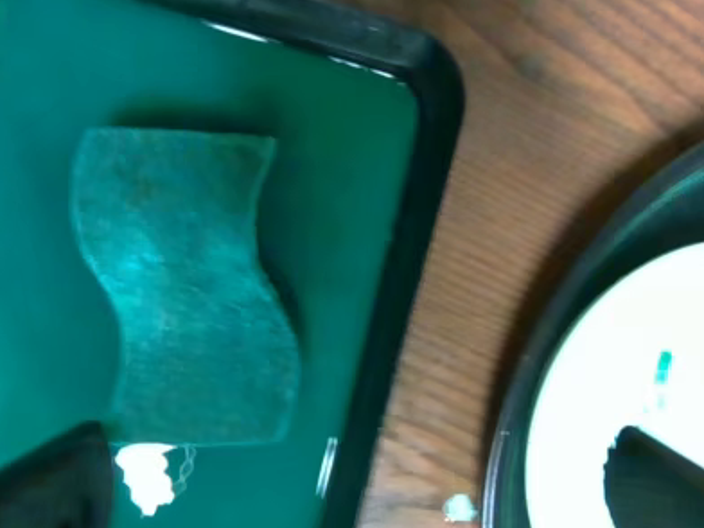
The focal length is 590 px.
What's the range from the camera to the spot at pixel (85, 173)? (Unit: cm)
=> Roughly 20.1 centimetres.
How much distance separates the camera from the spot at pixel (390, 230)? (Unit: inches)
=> Its depth is about 9.8 inches.
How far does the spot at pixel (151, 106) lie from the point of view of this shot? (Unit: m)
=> It's about 0.230 metres away.
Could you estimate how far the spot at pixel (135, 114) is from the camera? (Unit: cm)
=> 22.9 centimetres.
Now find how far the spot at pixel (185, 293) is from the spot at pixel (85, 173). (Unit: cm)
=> It comes to 5.4 centimetres.
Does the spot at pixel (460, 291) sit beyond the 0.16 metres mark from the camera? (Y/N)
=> Y
